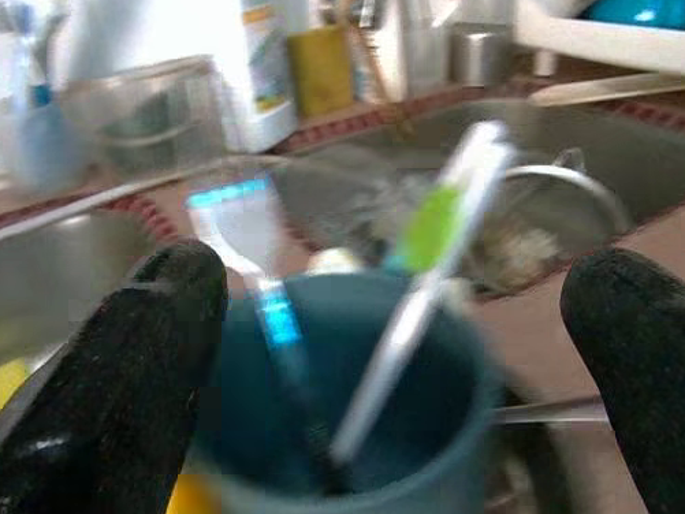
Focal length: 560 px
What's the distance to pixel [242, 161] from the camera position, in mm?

approx. 513 mm

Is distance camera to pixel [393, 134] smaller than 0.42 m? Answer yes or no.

no

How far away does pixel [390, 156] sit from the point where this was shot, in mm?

approx. 618 mm

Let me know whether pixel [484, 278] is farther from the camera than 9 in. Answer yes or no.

yes

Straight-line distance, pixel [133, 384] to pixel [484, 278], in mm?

approx. 516 mm

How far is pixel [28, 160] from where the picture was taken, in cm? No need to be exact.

approx. 47 cm

